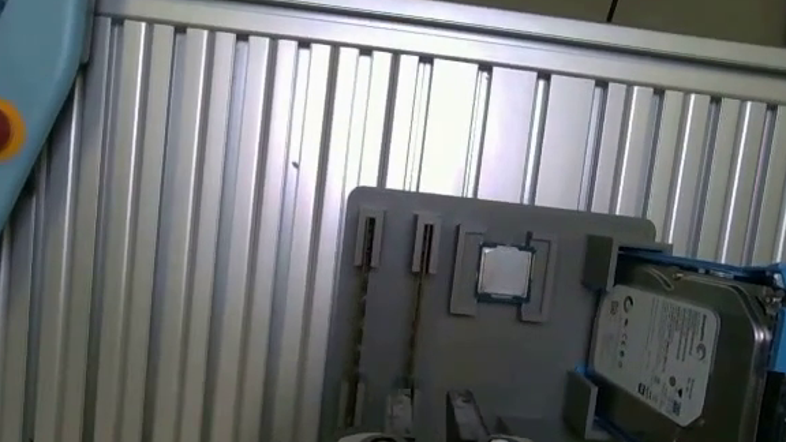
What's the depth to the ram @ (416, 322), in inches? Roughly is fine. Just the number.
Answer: 14
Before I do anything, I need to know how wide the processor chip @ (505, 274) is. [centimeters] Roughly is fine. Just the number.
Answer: 3
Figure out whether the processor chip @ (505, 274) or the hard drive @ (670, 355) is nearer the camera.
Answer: hard drive
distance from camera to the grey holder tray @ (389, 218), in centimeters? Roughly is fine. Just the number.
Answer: 35
